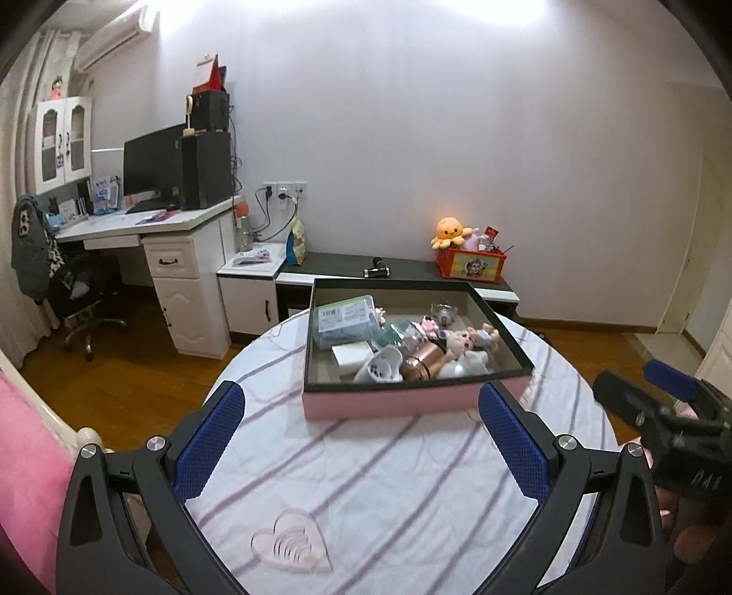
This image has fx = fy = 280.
point [485, 90] distance from lens (mm): 1047
range to point [263, 70] (mm): 1037
sensor-to-point [285, 99] distance (mm): 1131
point [263, 70]–point [530, 402] distance (mm): 1687
